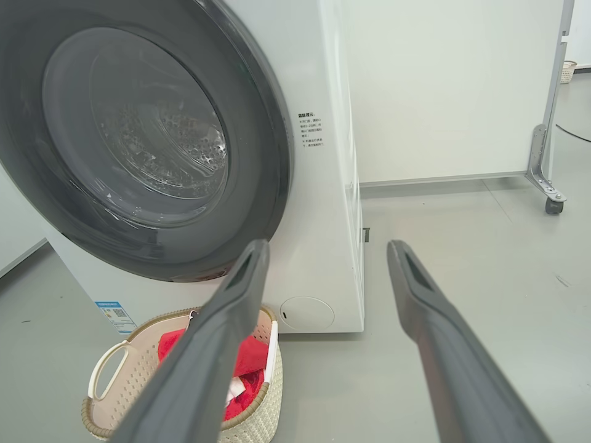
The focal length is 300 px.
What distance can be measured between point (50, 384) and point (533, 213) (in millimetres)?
1299

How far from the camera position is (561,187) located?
0.917 metres

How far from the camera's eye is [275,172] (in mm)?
382

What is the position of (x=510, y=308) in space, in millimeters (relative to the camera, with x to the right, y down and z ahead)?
(435, 177, 582)

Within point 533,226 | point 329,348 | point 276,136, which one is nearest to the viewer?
point 276,136

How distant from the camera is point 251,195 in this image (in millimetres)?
412

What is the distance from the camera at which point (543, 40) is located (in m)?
0.742

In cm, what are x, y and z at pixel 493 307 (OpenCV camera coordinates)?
(40.7, 17.8, 59.6)

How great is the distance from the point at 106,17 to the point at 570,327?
2.831ft

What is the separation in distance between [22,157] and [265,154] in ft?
1.246

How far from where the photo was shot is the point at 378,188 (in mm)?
1158

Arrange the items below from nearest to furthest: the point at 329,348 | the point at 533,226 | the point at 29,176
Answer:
the point at 29,176, the point at 329,348, the point at 533,226

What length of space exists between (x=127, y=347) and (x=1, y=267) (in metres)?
0.713

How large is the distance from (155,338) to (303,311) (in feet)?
0.892

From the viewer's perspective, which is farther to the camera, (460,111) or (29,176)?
(460,111)

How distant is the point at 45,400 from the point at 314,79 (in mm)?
817

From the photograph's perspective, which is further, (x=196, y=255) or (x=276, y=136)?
(x=196, y=255)

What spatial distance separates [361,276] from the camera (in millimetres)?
600

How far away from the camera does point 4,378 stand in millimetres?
712

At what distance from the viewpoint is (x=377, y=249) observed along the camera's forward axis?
2.747ft

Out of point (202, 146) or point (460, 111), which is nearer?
point (202, 146)

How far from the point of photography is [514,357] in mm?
497

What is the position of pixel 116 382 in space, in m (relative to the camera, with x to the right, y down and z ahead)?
(-0.284, 0.255, 0.489)
